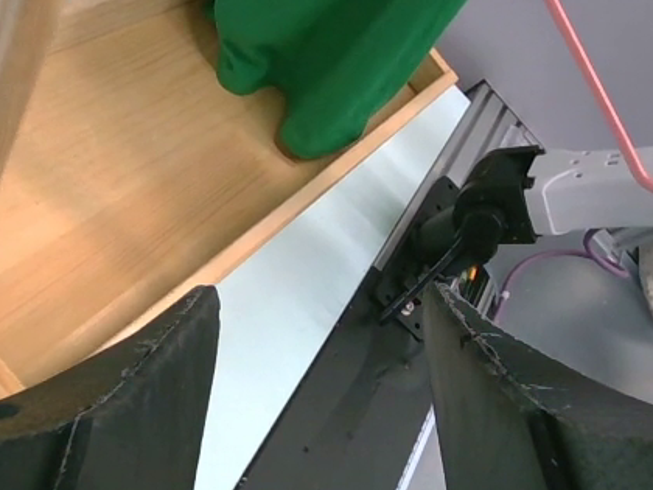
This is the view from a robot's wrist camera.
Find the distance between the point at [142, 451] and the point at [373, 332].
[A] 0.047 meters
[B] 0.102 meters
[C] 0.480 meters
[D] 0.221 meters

C

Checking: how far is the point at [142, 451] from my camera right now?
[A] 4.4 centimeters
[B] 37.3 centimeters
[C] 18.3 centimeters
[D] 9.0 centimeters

D

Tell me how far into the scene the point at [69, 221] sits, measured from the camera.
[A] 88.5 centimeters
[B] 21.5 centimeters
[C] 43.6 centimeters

C

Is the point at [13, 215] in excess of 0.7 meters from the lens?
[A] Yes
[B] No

B

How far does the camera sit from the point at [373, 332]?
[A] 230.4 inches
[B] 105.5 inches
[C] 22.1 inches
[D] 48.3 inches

C

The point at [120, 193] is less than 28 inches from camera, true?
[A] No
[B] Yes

B

